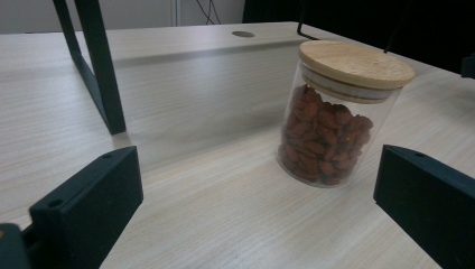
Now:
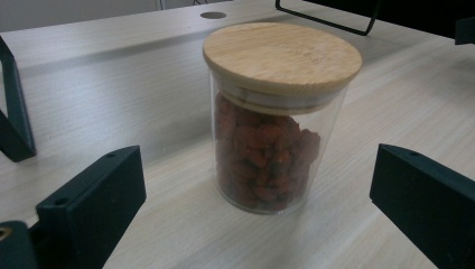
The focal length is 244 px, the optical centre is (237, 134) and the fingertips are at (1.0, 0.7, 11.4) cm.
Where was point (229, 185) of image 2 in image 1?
[296, 161]
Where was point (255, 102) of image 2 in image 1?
[343, 92]
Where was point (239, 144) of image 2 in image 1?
[318, 124]
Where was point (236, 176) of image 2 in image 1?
[308, 152]
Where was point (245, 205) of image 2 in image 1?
[307, 179]
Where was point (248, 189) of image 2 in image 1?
[315, 164]
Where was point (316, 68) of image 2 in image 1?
[387, 72]
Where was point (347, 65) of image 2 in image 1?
[406, 72]
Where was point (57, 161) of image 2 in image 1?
[145, 137]
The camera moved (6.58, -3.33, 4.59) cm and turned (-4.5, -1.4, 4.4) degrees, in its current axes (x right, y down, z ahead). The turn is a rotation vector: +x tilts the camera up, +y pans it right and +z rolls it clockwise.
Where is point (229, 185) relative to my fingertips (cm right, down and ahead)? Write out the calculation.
Match in image 1: (296, 161)
Lens distortion: small
Corrected for the turn = (296, 161) rotated by (4.5, 1.4, -4.4) degrees = (303, 137)
Shift in x = 303 - 229 = 74 px
Pixels from centre = 303 - 237 = 66 px
Depth = (focal length · move right - pixels from centre · move ahead) / shift = (244 · 6.58 - 66 · 4.59) / 74 = (1605.52 - 302.94) / 74 = 1302.58 / 74 = 17.6 cm
Right of the camera = (x - centre x) · depth / focal length = (229 - 237) · 17.6 / 244 = -0.6 cm
Down from the camera = (y - centre y) · depth / focal length = (185 - 134) · 17.6 / 244 = 3.7 cm
Offset = (right, down, depth) - fingertips = (-0.6, 3.7, 17.6) - (1.0, 0.7, 11.4) = (-1.6, 3.0, 6.2) cm
Between the fingers? no
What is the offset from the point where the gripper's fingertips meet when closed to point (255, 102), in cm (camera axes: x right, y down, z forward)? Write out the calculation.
Match in image 1: (343, 92)
Lens distortion: small
Corrected for the turn = (343, 92) rotated by (4.5, 1.4, -4.4) degrees = (348, 63)
Shift in x = 348 - 255 = 93 px
Pixels from centre = 348 - 237 = 111 px
Depth = (focal length · move right - pixels from centre · move ahead) / shift = (244 · 6.58 - 111 · 4.59) / 93 = (1605.52 - 509.49) / 93 = 1096.03 / 93 = 11.8 cm
Right of the camera = (x - centre x) · depth / focal length = (255 - 237) · 11.8 / 244 = 0.9 cm
Down from the camera = (y - centre y) · depth / focal length = (102 - 134) · 11.8 / 244 = -1.5 cm
Offset = (right, down, depth) - fingertips = (0.9, -1.5, 11.8) - (1.0, 0.7, 11.4) = (-0.1, -2.2, 0.4) cm
Between the fingers? no
